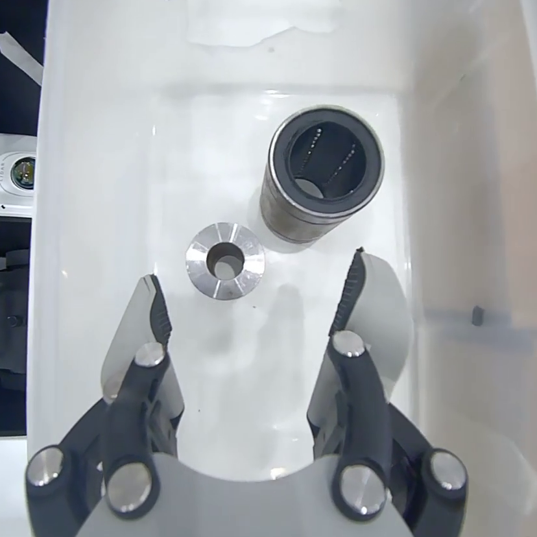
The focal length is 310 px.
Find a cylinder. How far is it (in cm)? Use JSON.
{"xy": [323, 172], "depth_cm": 17.6}
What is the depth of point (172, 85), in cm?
20.0
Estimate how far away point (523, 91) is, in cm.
11.9
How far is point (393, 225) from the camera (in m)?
0.204
